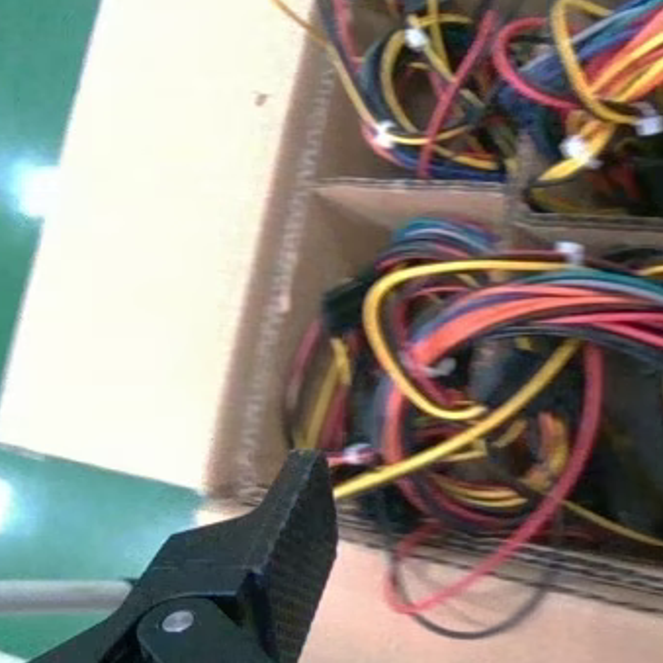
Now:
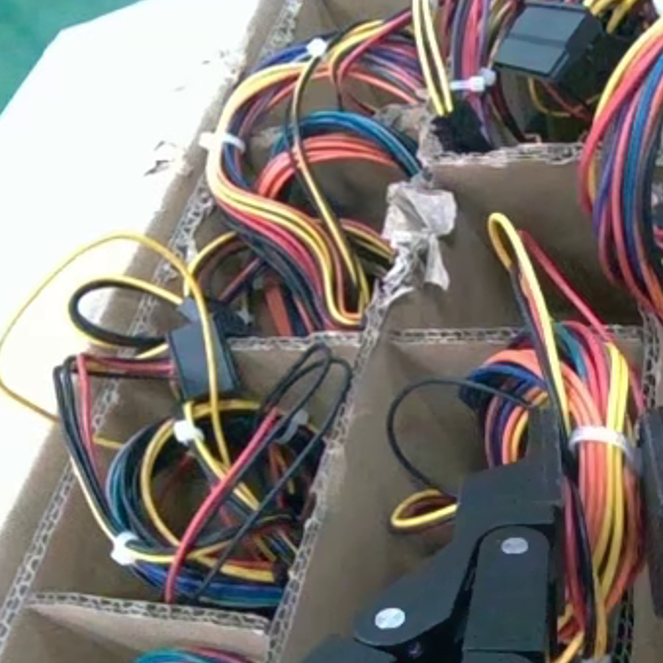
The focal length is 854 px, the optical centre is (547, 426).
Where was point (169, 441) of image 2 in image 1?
[401, 48]
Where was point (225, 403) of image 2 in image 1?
[442, 16]
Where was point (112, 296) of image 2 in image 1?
out of view
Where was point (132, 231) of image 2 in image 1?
out of view
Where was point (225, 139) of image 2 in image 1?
out of view
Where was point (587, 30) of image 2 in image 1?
out of view
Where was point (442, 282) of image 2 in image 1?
out of view
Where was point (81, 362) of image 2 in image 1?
out of view
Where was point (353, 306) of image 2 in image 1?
out of view
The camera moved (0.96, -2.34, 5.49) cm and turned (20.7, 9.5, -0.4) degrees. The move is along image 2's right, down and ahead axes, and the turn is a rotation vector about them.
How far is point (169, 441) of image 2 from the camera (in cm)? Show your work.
Same point in image 1: (401, 48)
Lens distortion: small
With the camera's turn undone = (401, 48) rotated by (-20.7, -9.5, 0.4) degrees = (269, 370)
Disparity in x = 269 − 169 = 100 px
Pixels from centre = 269 − 547 = -278 px
Depth = (focal length × move right − pixels from centre × move ahead) ÷ disparity = (854 × 0.96 − (-278) × 5.49) ÷ 100 = (819.84 − (-1526.22)) ÷ 100 = 2346.06 ÷ 100 = 23.5 cm
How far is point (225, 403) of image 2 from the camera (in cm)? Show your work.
Same point in image 1: (442, 16)
Lens distortion: small
With the camera's turn undone = (442, 16) rotated by (-20.7, -9.5, 0.4) degrees = (312, 344)
Disparity in x = 312 − 225 = 87 px
Pixels from centre = 312 − 547 = -235 px
Depth = (focal length × move right − pixels from centre × move ahead) ÷ disparity = (854 × 0.96 − (-235) × 5.49) ÷ 87 = (819.84 − (-1290.15)) ÷ 87 = 2109.99 ÷ 87 = 24.3 cm
